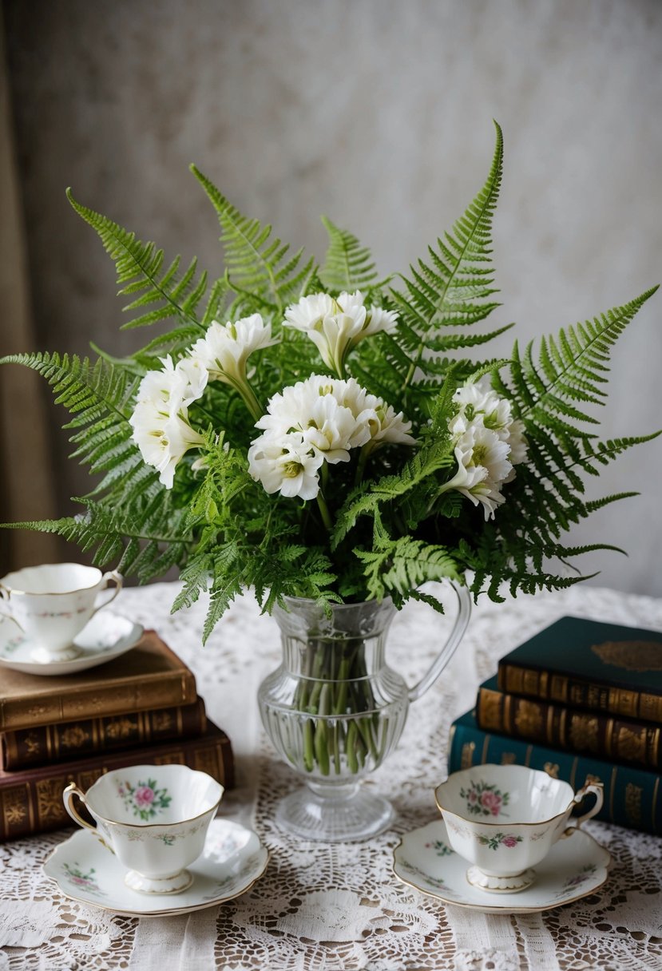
The estimated length of the vase pedestal foot is 84 mm.
Of the clear glass vase and the saucer located at <208, 872>, the bigger one in real life is the clear glass vase.
In reality, the white teacup with pink rose located at <509, 819> is 82 mm wide.
The distance from the camera to the saucer located at <208, 872> comes out to 955 mm.
